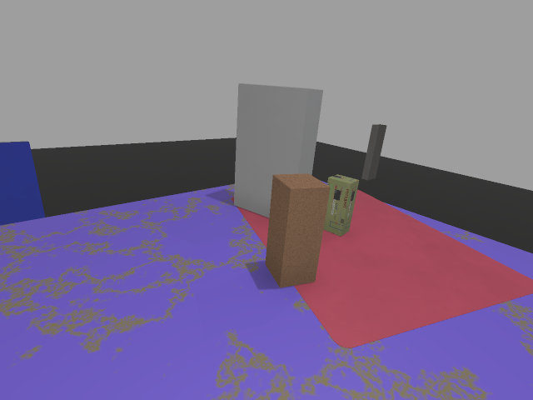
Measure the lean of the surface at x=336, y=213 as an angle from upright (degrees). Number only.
0
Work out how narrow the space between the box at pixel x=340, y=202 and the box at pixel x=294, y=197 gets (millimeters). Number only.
108
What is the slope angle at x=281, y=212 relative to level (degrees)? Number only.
90
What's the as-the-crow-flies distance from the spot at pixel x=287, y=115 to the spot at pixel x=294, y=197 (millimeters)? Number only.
189
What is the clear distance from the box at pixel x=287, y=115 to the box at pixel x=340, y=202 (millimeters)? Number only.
38
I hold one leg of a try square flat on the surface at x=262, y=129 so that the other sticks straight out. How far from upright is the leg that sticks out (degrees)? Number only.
90
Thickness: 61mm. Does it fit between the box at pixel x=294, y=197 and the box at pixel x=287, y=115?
Yep
